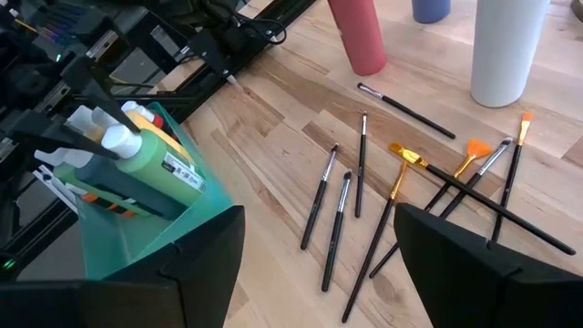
Would the red bottle near 367,36 remain out ahead of the end effector after it moves 5 inches forward? Yes or no? yes
For alignment with the white bottle near 508,18, how should the TCP move across and up or down in its own frame? Correction is 6.1 inches to the right and 3.2 inches up.
Move the end effector until it points at the red bottle near 367,36 — how far in each direction, sideways and vertical? Jog 3.0 inches to the right and 2.9 inches up.
